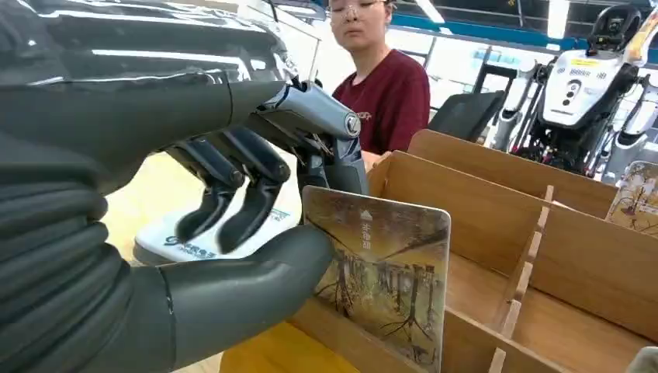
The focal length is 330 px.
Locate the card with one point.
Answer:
(385, 272)

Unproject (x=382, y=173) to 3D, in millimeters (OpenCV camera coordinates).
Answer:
(31, -10, 218)

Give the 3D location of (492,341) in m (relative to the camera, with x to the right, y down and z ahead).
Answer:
(0.052, 0.051, 0.110)

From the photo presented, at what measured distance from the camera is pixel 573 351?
147 millimetres

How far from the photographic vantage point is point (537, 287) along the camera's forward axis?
0.181 m

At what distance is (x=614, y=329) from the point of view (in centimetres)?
16.4

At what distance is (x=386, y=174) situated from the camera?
22.2 centimetres

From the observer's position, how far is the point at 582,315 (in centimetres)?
16.9

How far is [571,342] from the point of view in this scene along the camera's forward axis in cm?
15.1

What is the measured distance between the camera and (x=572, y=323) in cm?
16.3

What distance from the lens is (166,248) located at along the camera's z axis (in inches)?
10.03
